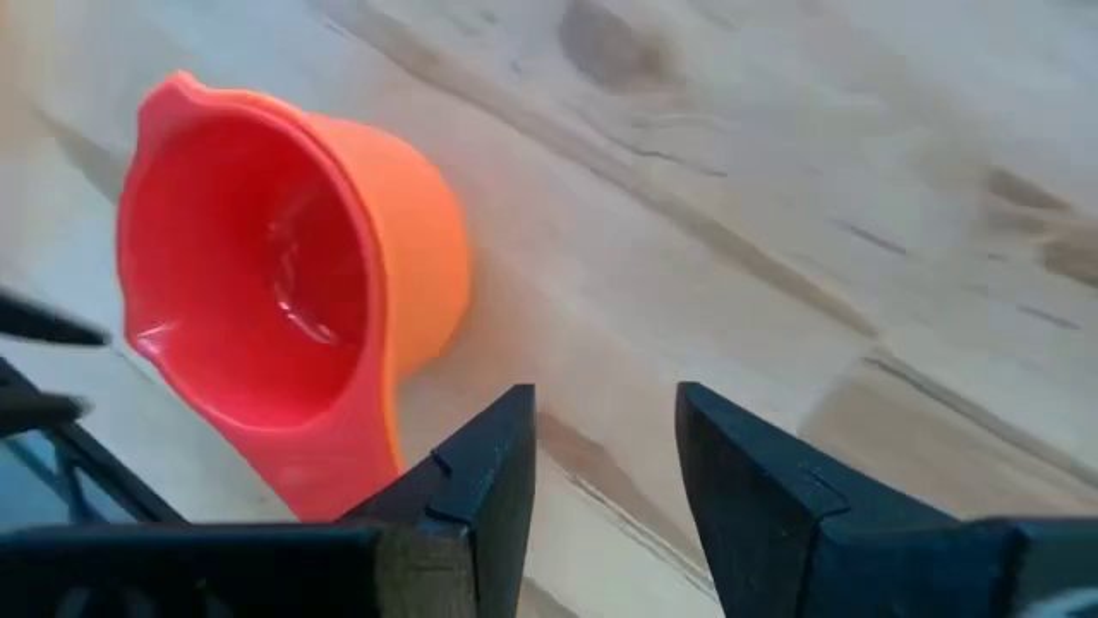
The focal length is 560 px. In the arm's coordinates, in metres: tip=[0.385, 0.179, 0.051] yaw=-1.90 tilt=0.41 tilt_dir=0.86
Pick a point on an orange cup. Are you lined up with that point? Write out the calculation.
Orange cup: at (295, 248)
Going straight down, the gripper lands at: (669, 338)
Error right in the picture ~ -0.116 m
Error up in the picture ~ 0.024 m
Picture right, in the arm's axes = (cos(yaw), sin(yaw)) = (cos(-1.90), sin(-1.90)) = (-0.323, -0.946)
Picture up, in the arm's axes = (-sin(yaw), cos(yaw)) = (0.946, -0.323)
Move = error right * picture right + error up * picture up = -0.116 * (-0.323, -0.946) + 0.024 * (0.946, -0.323) = (0.060, 0.102) m
Target = tip + move = (0.385, 0.179) + (0.060, 0.102) = (0.445, 0.281) m
Length of the move = sqrt(0.060**2 + 0.102**2) = 0.118 m
Lined up (within 0.02 m)? 0.118 >= 0.02, so no
